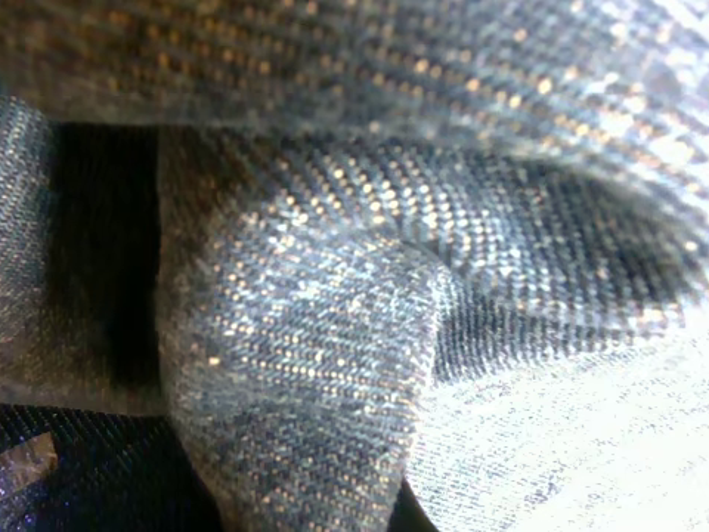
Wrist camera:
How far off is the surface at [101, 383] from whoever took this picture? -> Roughly 7.7 centimeters from the viewpoint.
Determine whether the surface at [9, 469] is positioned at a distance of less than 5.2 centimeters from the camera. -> no
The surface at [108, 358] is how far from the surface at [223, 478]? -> About 2.9 centimeters apart.
